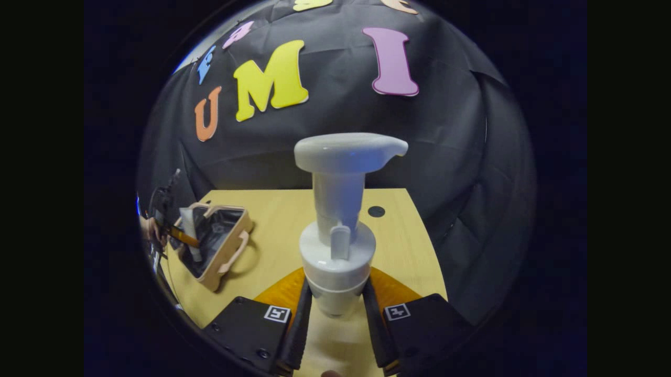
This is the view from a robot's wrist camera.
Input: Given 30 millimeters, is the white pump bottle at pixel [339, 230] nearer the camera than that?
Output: No.
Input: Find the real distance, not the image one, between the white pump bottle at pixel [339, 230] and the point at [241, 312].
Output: 73 millimeters.
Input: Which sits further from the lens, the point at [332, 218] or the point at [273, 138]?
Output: The point at [273, 138].
